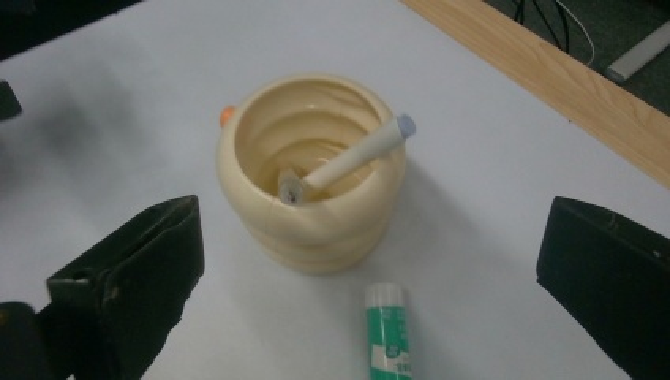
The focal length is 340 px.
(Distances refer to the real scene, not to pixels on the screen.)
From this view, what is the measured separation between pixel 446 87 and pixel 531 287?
0.184 meters

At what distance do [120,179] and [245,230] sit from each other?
116 mm

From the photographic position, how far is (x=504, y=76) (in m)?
0.322

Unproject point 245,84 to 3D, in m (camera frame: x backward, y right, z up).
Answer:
(-0.322, -0.084, 0.098)

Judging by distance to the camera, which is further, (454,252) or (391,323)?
(454,252)

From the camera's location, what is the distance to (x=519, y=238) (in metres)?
0.253

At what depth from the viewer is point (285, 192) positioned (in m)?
0.164

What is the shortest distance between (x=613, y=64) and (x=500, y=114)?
117.5 centimetres

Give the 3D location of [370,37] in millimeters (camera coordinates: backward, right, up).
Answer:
(-348, 36, 154)

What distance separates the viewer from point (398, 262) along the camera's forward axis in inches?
9.69

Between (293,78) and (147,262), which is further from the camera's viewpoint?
(293,78)

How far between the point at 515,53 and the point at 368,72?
16.7cm

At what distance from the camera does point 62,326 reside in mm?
56

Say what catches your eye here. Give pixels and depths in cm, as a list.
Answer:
- white pen (348, 162): 17.2 cm

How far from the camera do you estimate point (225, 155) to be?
175 mm

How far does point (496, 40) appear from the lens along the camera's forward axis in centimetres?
37.2

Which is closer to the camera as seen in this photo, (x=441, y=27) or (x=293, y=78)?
(x=293, y=78)

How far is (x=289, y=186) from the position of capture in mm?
166
